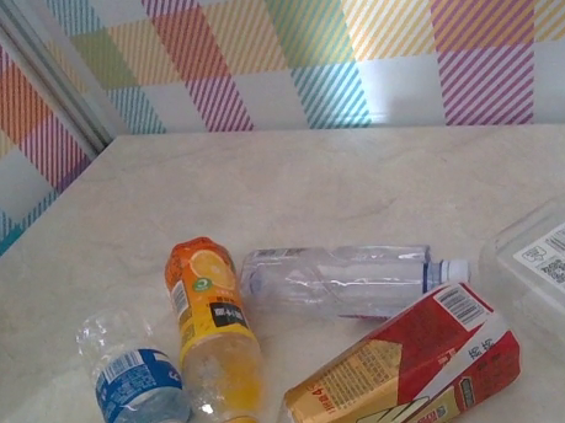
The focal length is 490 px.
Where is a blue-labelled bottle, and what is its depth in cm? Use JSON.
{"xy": [143, 402], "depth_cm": 34.5}
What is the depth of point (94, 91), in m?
0.765
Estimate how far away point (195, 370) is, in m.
0.346
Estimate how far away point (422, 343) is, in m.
0.288
